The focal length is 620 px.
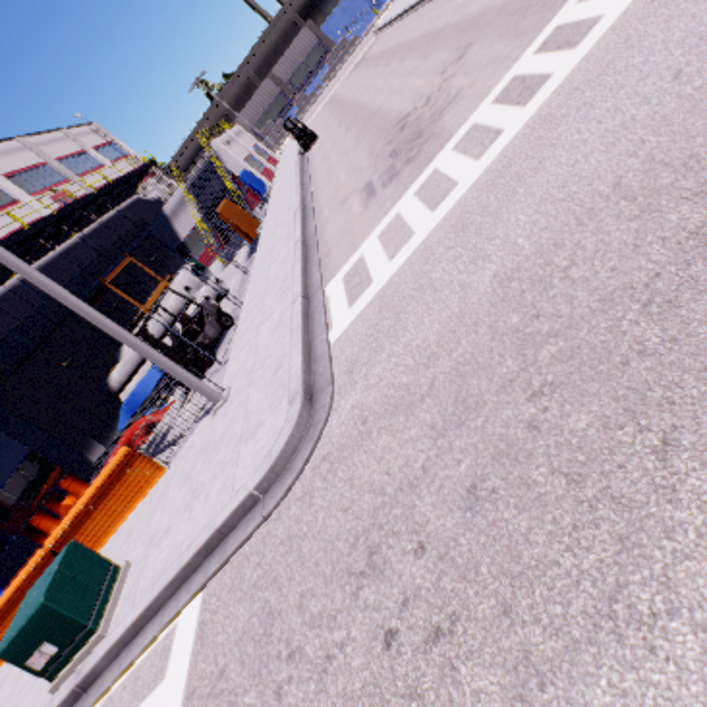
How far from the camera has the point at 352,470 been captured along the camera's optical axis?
678 cm

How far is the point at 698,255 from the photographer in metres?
4.38

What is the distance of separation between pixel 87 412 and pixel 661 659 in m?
24.0

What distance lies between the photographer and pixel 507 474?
470 cm

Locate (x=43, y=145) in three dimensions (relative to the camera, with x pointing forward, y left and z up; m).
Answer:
(41.73, 21.80, 14.66)

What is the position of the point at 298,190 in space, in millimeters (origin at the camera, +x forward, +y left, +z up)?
(25325, 2325, 6897)

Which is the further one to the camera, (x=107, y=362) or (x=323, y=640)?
(x=107, y=362)

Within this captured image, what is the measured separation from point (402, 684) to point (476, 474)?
1.56m

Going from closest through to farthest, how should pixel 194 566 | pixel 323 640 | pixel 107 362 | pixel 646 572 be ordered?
pixel 646 572 < pixel 323 640 < pixel 194 566 < pixel 107 362

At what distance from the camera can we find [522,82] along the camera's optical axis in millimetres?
10122

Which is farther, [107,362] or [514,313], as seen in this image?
[107,362]

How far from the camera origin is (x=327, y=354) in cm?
966

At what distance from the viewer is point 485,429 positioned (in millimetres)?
5234

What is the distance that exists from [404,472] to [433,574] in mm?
1289

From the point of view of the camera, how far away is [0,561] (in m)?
23.7

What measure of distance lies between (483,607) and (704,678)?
4.80 feet

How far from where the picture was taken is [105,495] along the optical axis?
13277 mm

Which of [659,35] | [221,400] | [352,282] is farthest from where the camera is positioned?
[221,400]

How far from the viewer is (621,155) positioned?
239 inches

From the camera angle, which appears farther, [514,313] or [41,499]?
[41,499]

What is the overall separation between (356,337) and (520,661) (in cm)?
600

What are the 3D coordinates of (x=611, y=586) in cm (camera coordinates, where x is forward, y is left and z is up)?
(348, -138, -123)

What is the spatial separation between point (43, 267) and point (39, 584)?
23.4 meters
